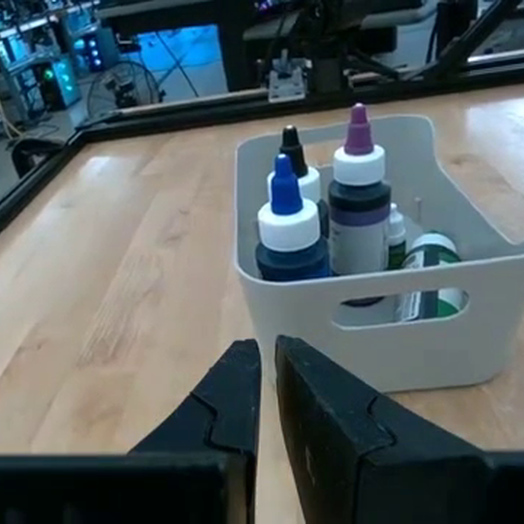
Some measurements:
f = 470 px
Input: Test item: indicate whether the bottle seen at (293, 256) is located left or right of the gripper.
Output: right
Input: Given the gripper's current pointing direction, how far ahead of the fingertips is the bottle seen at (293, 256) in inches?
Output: 4.2 inches
